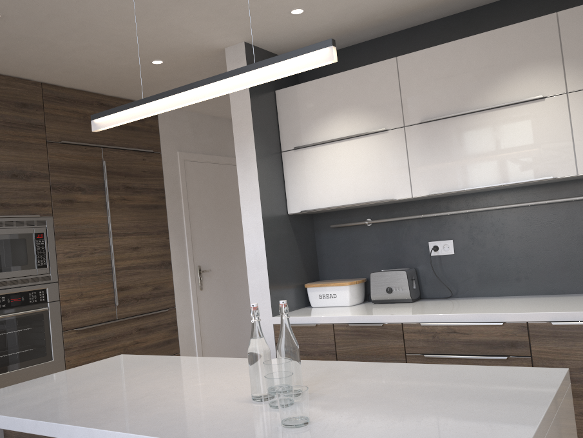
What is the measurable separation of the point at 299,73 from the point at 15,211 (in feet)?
6.72

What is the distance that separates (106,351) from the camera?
3965 mm

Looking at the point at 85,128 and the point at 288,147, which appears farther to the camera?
the point at 85,128

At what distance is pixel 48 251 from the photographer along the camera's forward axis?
367cm

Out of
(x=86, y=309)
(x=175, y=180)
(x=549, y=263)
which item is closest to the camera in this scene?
(x=549, y=263)

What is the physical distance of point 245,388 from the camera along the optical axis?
1.75m

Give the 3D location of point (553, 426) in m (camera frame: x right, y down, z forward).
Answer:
(0.60, 0.48, 1.33)

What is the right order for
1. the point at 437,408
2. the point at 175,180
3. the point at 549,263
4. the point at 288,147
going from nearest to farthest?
the point at 437,408
the point at 549,263
the point at 288,147
the point at 175,180

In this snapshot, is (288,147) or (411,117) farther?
(288,147)

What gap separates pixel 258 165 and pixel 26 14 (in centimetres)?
143

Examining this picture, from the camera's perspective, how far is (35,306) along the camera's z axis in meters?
6.88

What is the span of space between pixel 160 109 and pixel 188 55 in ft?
5.99

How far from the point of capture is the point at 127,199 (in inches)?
168

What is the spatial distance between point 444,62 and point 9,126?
2627 mm

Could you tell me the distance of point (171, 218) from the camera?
15.2 feet

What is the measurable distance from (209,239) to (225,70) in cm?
163

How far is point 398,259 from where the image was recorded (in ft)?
11.7

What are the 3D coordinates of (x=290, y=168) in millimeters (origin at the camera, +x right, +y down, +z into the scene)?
(-4, -321, 3595)

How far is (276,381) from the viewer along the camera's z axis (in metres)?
1.49

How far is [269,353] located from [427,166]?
72.8 inches

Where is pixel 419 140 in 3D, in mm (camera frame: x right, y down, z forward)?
(704, -432, 3148)

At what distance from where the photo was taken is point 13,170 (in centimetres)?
352

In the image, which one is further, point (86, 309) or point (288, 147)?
point (86, 309)
